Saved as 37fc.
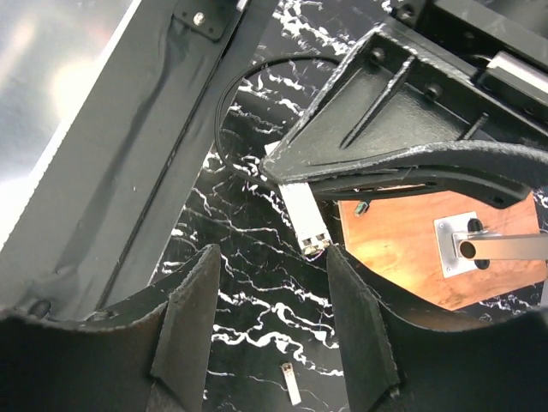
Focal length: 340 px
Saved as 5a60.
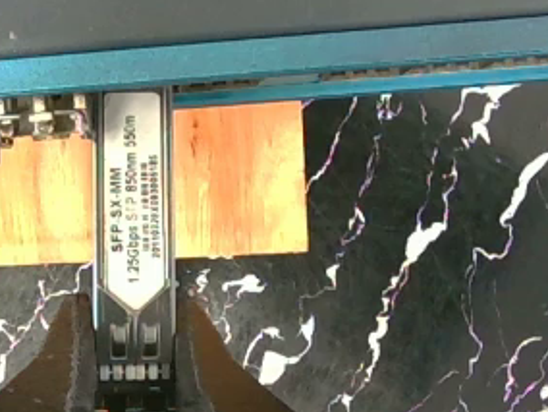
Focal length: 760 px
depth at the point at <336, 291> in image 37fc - 13 cm
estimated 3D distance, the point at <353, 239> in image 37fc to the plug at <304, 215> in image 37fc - 38 cm
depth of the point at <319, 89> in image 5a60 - 14 cm
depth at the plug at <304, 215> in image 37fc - 15 cm
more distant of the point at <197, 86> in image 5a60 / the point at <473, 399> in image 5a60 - the point at <473, 399> in image 5a60
